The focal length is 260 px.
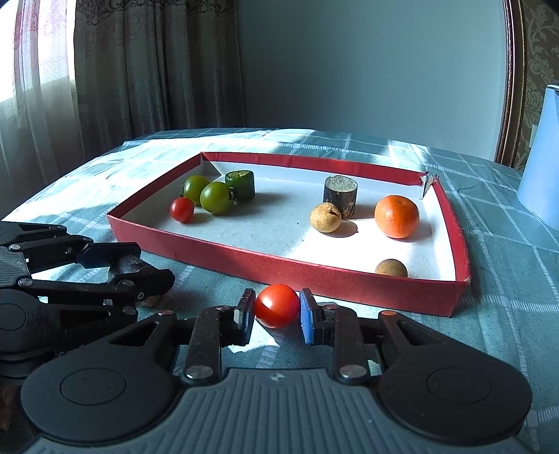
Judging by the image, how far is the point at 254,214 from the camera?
272 millimetres

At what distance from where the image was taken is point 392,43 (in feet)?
2.45

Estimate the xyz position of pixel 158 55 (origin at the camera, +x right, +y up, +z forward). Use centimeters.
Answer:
(-47.0, 70.8, 79.1)

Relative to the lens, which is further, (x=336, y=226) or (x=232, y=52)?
(x=232, y=52)

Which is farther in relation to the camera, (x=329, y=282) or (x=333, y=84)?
(x=333, y=84)

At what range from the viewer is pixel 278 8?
2.900 feet

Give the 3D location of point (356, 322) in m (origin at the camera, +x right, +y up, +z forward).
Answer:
(0.027, -0.031, 0.083)

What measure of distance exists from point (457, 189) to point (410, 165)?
98mm

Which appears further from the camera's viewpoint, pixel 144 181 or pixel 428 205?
pixel 144 181

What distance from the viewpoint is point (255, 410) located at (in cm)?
4.4

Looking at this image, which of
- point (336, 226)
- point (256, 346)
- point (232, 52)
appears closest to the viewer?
point (256, 346)

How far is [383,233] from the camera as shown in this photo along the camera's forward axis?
0.24 metres

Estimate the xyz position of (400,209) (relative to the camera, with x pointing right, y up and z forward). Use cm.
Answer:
(11.1, 2.1, 21.6)

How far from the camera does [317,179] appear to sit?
1.065 feet

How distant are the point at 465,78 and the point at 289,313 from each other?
105.8 cm

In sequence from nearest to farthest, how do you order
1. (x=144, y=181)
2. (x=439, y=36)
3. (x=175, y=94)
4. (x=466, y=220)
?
(x=466, y=220) < (x=144, y=181) < (x=439, y=36) < (x=175, y=94)

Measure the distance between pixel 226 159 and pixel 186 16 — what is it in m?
0.95

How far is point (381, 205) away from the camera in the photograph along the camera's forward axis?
22.9 centimetres

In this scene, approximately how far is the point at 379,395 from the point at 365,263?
0.556ft

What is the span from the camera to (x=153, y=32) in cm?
71.2

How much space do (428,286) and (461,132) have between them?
976 mm

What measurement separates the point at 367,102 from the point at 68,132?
115.4cm

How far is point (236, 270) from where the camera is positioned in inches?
7.44
